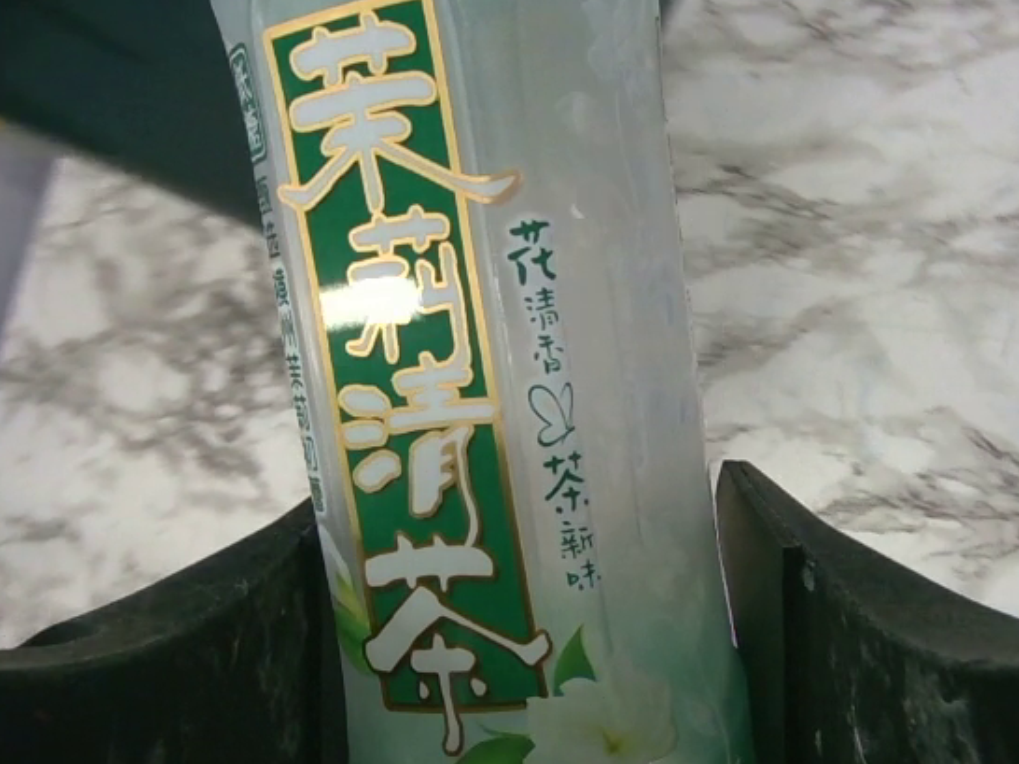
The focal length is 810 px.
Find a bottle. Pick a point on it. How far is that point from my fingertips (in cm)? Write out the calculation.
Where the fingertips would meet: pixel (556, 473), depth ≈ 14.9 cm
Bottle: pixel (441, 42), depth ≈ 8.5 cm
Forward = object depth - fingertip depth = 8.5 - 14.9 = -6.4 cm
Right of the fingertips ≈ -0.9 cm
Down from the fingertips ≈ -5.3 cm
Total distance = √(forward² + right² + down²) = √((-6.4)² + (-0.9)² + (-5.3)²) = 8.4 cm
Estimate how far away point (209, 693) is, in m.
0.071
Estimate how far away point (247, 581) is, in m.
0.090
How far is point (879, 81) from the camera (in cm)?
44.1
